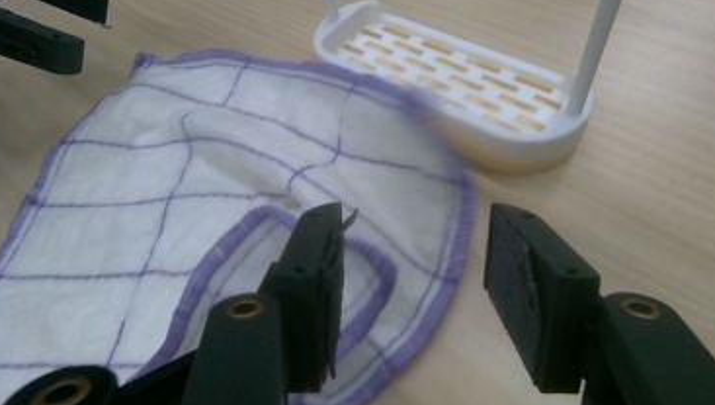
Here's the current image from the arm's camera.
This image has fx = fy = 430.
From the viewpoint of this photo, pixel x=299, y=194 is 0.231 m away.
Pixel x=305, y=278 appears at a camera distance of 0.072 m.
In this photo, of pixel x=98, y=167 and pixel x=665, y=312, the more distant one is pixel x=98, y=167.
